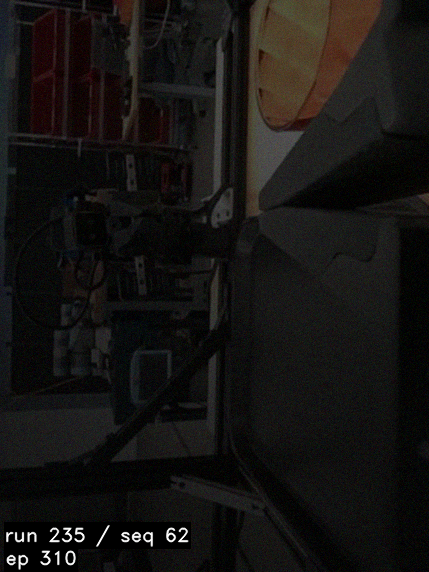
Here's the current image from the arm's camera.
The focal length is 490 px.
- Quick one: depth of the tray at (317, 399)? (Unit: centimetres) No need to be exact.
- 54 centimetres.
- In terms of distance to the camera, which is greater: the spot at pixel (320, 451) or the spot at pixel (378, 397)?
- The spot at pixel (320, 451).
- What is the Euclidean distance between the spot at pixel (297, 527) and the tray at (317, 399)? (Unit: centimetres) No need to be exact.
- 14 centimetres.
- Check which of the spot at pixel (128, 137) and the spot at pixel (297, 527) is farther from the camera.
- The spot at pixel (128, 137).
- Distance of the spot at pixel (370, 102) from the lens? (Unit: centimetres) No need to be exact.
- 6 centimetres.
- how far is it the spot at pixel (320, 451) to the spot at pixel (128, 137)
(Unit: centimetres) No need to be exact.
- 373 centimetres.
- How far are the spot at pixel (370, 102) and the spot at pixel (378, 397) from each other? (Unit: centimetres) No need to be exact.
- 41 centimetres.
